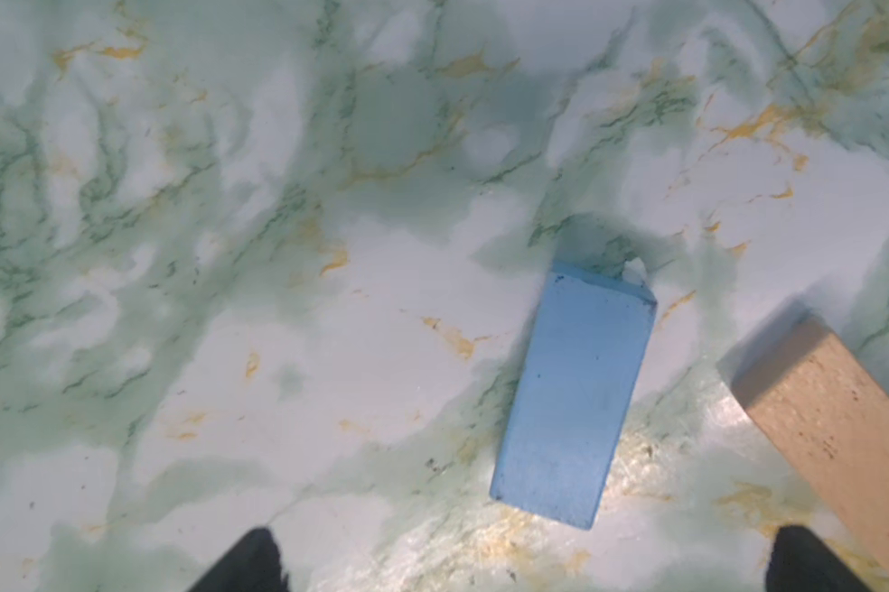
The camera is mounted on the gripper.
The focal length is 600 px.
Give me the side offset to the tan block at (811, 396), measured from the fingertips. 75 mm to the right
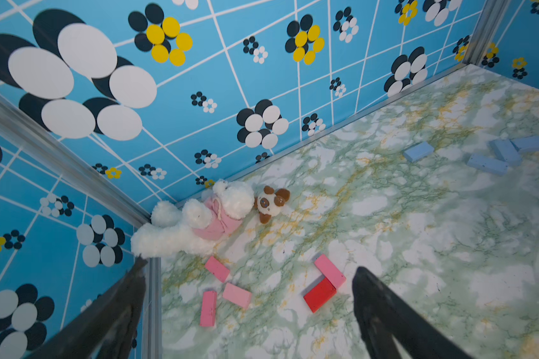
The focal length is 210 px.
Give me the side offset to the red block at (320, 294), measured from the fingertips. 152 mm to the right
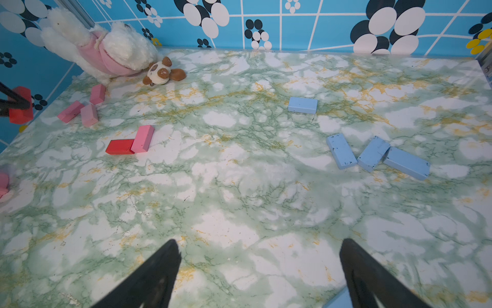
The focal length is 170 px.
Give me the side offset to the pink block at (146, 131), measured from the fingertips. 254 mm to the left
